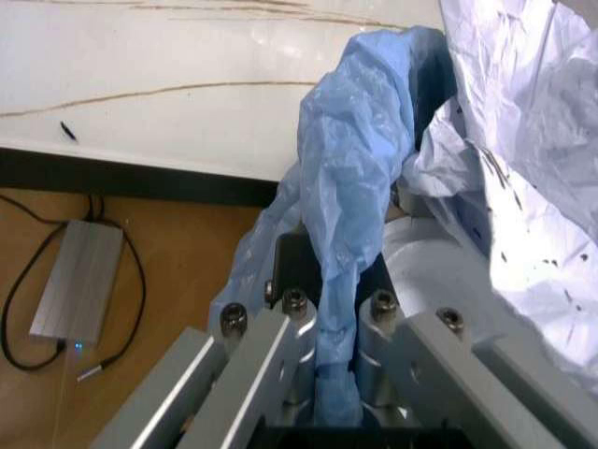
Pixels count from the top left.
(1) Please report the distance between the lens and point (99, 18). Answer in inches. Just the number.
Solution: 7.1
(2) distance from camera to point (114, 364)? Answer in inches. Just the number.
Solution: 30.3
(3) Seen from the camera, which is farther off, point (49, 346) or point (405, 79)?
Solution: point (49, 346)
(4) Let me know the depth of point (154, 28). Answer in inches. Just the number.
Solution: 7.7
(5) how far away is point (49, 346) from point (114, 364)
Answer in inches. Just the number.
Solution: 5.8
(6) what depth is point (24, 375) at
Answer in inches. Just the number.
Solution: 27.3
